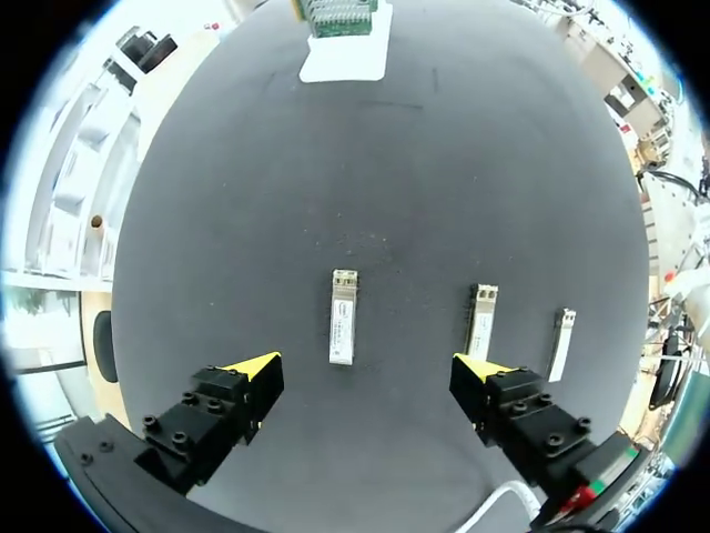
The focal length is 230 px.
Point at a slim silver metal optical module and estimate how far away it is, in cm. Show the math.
Location: (344, 302)
Edge pixels: (340, 363), (346, 270)
Size in pixels = sqrt((346 - 340)^2 + (363 - 270)^2) = 93 px
Actual size ≈ 5.7 cm
Depth = focal length * actual size / size in pixels = 230 * 5.7 / 93 = 14.1 cm
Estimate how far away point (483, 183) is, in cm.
14.5
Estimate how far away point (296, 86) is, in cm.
16.3
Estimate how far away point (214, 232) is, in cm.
15.1
